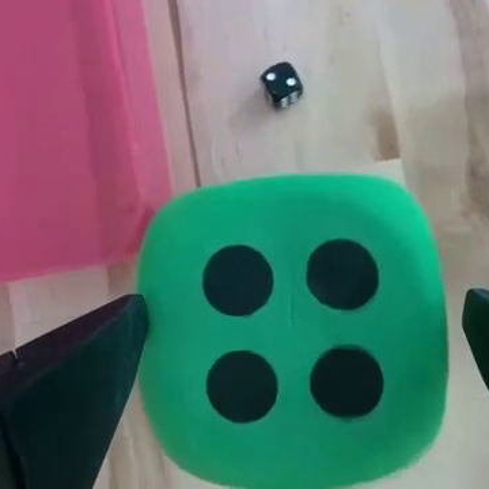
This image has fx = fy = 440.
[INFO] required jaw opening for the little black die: 0.6 in
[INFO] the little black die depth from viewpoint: 7.0 in
